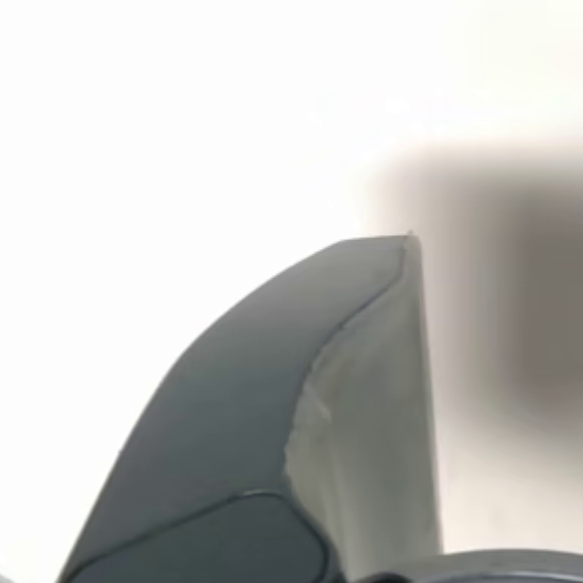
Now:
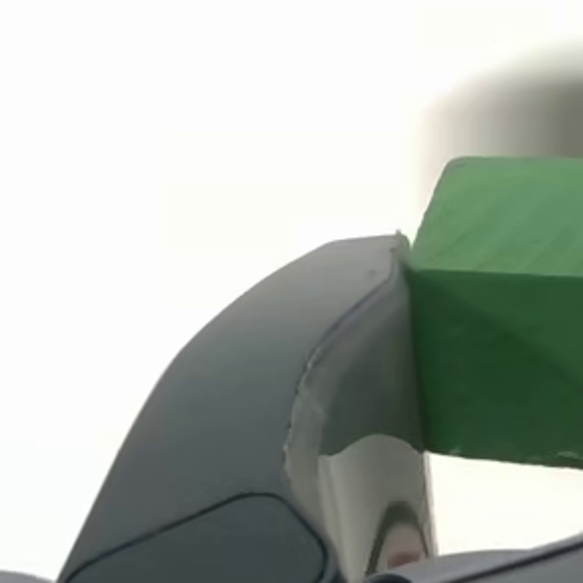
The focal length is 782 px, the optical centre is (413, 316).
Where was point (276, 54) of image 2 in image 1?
[568, 88]
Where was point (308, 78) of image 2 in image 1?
out of view
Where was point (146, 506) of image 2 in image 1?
on the gripper
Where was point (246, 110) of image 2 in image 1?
[511, 131]
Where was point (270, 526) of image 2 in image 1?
on the gripper
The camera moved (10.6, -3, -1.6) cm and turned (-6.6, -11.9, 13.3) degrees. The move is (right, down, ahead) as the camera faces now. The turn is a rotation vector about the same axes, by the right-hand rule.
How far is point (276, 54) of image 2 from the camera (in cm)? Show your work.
Match in image 1: (568, 88)
Lens distortion: small
Corrected for the turn = (568, 88) rotated by (6.6, 11.9, -13.3) degrees = (681, -84)
Shift in x = 681 - 276 = 405 px
Pixels from centre = 681 - 413 = 268 px
Depth = (focal length * move right - pixels from centre * move ahead) / shift = (782 * 10.6 - 268 * (-1.6)) / 405 = (8289.2 - (-428.8)) / 405 = 8718 / 405 = 21.5 cm
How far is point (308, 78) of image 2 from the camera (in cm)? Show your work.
Match in image 1: out of view, so can't triangulate
Depth: about 21.8 cm
